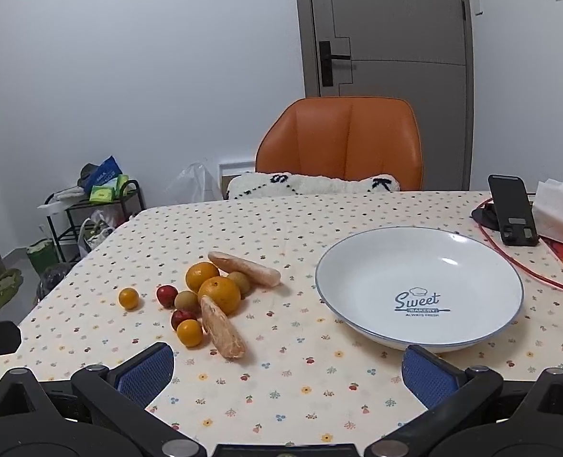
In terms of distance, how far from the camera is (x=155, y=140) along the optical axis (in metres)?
1.905

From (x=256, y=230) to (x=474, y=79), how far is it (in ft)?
5.427

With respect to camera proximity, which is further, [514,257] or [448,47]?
[448,47]

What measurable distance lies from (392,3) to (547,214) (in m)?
1.555

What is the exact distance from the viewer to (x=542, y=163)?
3.442 ft

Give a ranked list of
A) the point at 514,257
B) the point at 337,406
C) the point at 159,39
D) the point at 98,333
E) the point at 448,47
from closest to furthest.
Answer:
the point at 337,406, the point at 98,333, the point at 514,257, the point at 448,47, the point at 159,39

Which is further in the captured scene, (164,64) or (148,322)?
(164,64)

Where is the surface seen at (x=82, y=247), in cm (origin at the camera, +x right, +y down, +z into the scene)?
(-109.7, 8.5, 175.3)

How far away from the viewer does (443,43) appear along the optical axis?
1525 millimetres

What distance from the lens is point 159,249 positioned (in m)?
0.522

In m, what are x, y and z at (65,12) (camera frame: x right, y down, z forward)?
(-1.310, -1.361, 1.580)

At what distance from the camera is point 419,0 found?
144.9cm

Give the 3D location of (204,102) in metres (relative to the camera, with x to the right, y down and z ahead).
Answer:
(-0.410, -0.677, 1.799)

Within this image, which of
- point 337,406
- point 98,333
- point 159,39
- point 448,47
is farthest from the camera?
point 159,39

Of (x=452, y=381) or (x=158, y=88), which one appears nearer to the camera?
(x=452, y=381)

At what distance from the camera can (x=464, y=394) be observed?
0.069 metres

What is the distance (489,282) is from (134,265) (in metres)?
0.454

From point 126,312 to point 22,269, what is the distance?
99.76 inches

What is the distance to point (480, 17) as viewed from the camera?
1.326m

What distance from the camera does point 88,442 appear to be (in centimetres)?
4.9

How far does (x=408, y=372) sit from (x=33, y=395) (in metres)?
0.117

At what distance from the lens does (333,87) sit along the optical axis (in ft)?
5.584

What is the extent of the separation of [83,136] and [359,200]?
194.9 centimetres
